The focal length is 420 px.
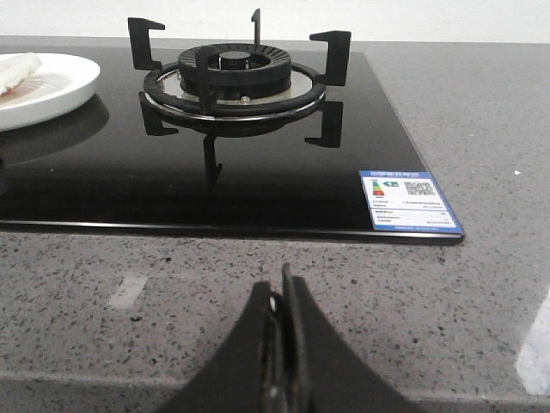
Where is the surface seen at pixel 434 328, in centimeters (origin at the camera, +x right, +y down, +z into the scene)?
(6.8, 5.5, 17.8)

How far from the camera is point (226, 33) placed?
66.7cm

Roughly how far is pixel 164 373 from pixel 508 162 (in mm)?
276

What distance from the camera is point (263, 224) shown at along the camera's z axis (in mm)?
228

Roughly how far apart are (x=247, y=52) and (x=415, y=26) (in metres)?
0.346

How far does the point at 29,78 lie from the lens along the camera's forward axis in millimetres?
423

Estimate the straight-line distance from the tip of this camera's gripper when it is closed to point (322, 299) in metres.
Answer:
0.078

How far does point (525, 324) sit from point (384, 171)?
0.127 metres

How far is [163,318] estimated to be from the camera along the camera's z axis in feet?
0.591

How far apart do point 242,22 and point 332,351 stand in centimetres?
65.5

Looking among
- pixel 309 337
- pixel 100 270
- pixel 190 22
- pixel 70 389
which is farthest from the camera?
pixel 190 22

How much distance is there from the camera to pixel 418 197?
0.829ft

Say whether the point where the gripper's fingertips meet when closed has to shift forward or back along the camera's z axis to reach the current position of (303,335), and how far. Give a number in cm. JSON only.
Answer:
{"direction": "back", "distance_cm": 3.3}

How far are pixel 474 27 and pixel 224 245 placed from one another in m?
0.618

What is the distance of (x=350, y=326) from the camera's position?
0.178 m

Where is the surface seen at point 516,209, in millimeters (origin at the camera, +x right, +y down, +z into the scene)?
(146, 8, 256)

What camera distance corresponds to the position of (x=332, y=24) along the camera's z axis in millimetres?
657

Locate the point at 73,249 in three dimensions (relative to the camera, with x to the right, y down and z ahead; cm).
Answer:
(-10.2, 2.7, 21.8)

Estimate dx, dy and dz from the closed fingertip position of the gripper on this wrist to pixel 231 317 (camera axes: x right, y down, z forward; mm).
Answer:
(-20, 19, 64)

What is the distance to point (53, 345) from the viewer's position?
0.550 ft

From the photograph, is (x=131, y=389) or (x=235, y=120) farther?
(x=235, y=120)

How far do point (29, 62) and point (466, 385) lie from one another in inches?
16.96

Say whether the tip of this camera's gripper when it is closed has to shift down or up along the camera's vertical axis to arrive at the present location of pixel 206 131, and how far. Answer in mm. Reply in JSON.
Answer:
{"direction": "up", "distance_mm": 84}

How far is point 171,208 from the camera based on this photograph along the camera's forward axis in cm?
24.2

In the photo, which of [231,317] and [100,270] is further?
[100,270]

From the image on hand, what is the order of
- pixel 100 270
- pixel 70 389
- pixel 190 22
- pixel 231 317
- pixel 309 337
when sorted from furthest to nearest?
pixel 190 22 > pixel 100 270 > pixel 231 317 > pixel 70 389 > pixel 309 337

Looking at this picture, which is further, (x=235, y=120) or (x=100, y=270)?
(x=235, y=120)
